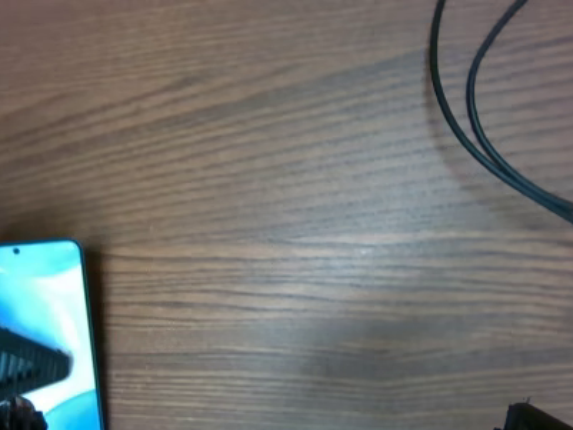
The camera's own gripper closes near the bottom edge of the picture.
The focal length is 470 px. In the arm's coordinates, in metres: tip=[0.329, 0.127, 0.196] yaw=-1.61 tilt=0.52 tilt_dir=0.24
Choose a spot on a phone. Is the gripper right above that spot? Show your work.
Phone: at (17, 280)
Where the gripper would land: (329, 331)
Offset right in the picture ~ -0.192 m
Offset up in the picture ~ 0.030 m
Picture right, in the arm's axes = (cos(yaw), sin(yaw)) = (cos(-1.61), sin(-1.61)) = (-0.039, -0.999)
Picture up, in the arm's axes = (-sin(yaw), cos(yaw)) = (0.999, -0.039)
Move = offset right * picture right + offset up * picture up = -0.192 * (-0.039, -0.999) + 0.030 * (0.999, -0.039) = (0.037, 0.191) m
Goal = tip + move = (0.329, 0.127) + (0.037, 0.191) = (0.366, 0.318) m
Length of the move = sqrt(0.037**2 + 0.191**2) = 0.195 m
Lined up (within 0.02 m)? 0.195 >= 0.02, so no
